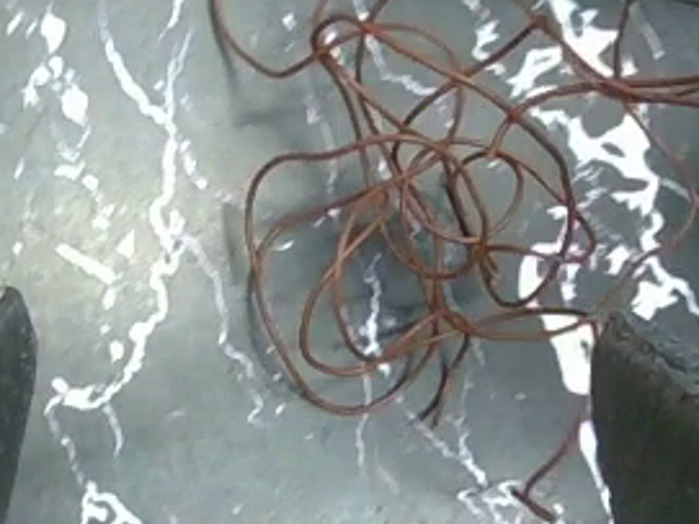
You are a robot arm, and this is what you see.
Estimate the distance from the camera to the spot at pixel 243,313.
A) 1.6 in
B) 3.1 in
C) 12.5 in
D) 6.2 in
C
How much distance lies between the spot at pixel 548,434 and the spot at pixel 264,512, point to point?
A) 3.5 in
B) 1.9 in
C) 1.0 in
D) 0.6 in
A
For this image, determine the depth of the spot at pixel 548,434.
A) 104.4 in
B) 26.6 in
C) 52.7 in
D) 13.4 in
D
